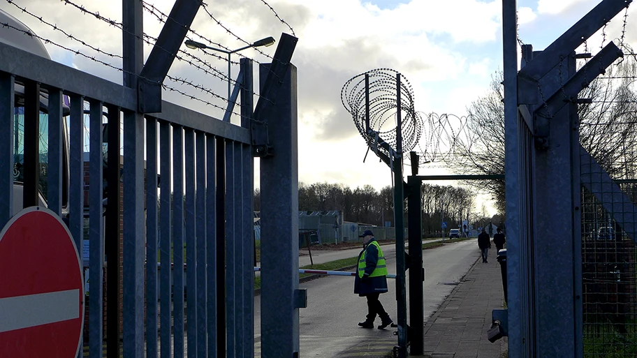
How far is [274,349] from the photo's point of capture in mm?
4180

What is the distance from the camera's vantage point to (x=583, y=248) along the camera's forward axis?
626cm

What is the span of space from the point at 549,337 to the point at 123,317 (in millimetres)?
2476

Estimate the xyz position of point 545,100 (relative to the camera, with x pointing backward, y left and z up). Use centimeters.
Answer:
(-416, -127, 44)

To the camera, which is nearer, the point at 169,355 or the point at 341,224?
the point at 169,355

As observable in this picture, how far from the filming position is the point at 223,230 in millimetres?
3588

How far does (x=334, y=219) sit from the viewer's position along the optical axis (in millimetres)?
78938

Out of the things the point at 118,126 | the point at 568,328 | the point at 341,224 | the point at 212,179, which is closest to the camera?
the point at 118,126

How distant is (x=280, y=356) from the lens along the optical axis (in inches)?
164

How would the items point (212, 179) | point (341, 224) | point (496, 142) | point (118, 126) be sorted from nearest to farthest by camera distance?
1. point (118, 126)
2. point (212, 179)
3. point (496, 142)
4. point (341, 224)

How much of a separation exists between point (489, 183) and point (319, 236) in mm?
25310

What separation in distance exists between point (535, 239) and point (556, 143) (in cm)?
56

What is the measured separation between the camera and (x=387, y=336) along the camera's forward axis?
11.7 meters

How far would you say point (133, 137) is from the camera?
2.79 meters

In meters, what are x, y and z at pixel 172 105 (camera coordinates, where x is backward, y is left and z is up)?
(-3.10, 0.61, 0.31)

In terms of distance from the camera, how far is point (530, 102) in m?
3.72

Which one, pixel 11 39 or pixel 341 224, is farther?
pixel 341 224

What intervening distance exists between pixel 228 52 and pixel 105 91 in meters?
1.78

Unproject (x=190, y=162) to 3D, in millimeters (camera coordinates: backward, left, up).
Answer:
(-3271, 564, 74)

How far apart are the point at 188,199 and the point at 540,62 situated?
6.55 ft

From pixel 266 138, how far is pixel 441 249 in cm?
5809

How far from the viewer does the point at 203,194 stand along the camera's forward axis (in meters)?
3.40
